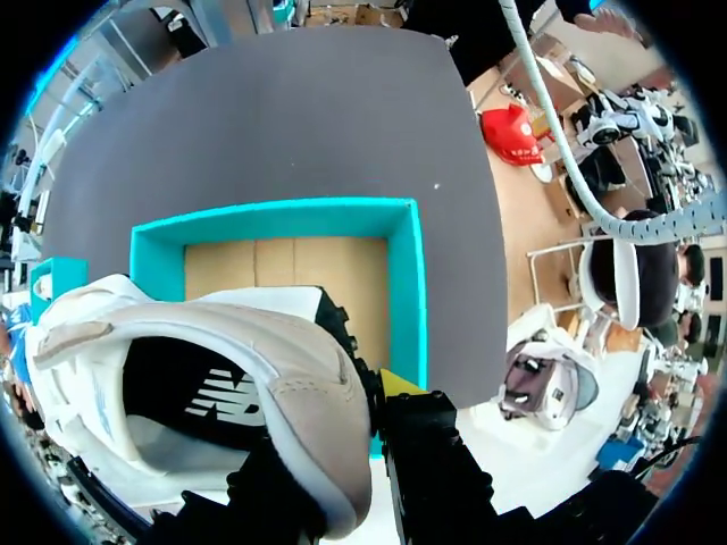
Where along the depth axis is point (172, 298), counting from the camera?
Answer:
About 30.4 centimeters
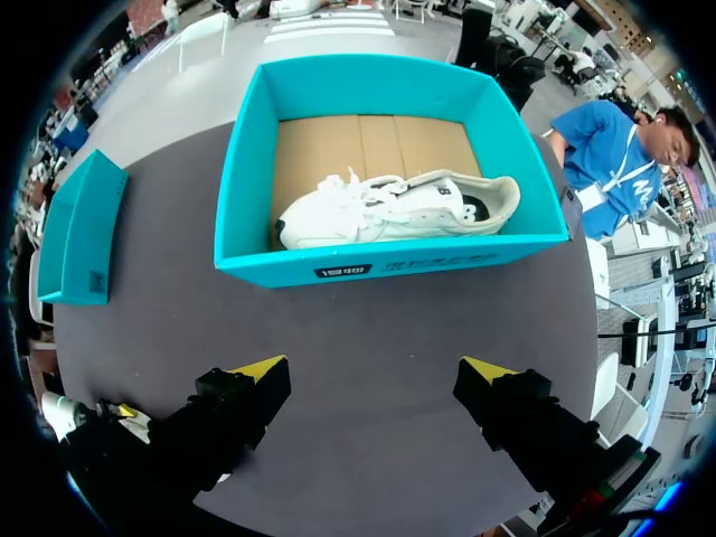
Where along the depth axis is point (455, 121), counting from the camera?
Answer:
About 37.7 centimeters
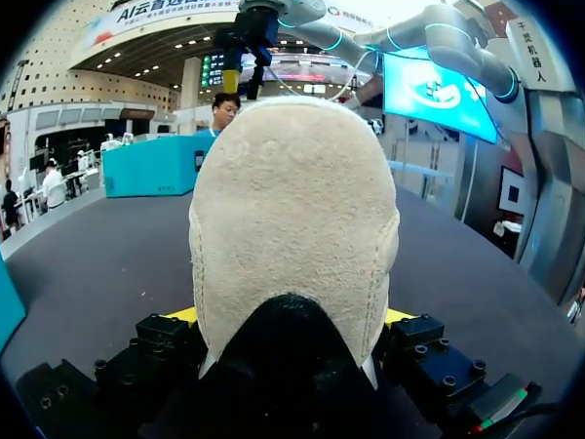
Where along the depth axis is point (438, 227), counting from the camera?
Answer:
About 30.9 centimeters
